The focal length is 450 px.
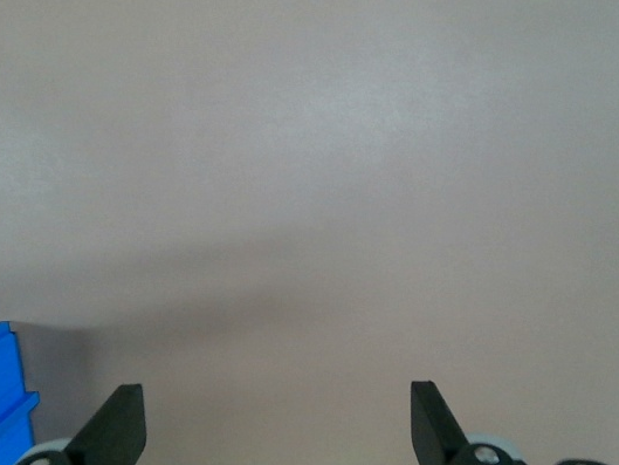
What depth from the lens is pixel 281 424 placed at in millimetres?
714

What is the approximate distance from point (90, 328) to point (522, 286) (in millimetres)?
658

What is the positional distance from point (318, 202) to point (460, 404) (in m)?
0.389

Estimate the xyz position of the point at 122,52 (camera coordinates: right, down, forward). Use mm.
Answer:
(-262, -253, 625)

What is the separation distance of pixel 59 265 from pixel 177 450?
0.342 meters

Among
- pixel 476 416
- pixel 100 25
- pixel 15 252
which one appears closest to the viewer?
pixel 100 25

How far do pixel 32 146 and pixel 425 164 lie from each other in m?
0.567

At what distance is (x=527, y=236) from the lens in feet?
2.209

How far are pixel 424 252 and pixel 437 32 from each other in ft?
1.029

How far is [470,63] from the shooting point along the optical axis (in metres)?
0.634

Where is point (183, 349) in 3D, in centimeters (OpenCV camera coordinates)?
(-19.3, 17.9, 69.3)

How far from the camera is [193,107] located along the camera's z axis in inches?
25.12

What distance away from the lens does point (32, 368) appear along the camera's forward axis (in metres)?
0.694

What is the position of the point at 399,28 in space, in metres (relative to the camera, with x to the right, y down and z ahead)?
(0.126, -0.285, 0.625)

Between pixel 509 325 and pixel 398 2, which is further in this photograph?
pixel 509 325

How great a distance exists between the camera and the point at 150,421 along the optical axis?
0.710 metres

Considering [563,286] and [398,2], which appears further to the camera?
[563,286]

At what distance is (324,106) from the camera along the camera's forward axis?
64.0 centimetres

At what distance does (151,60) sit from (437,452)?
64.2 centimetres

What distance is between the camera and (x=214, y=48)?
0.626 metres

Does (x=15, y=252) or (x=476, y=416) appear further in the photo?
(x=476, y=416)

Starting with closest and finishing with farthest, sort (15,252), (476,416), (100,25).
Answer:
(100,25), (15,252), (476,416)

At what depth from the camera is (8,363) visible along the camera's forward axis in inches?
25.95
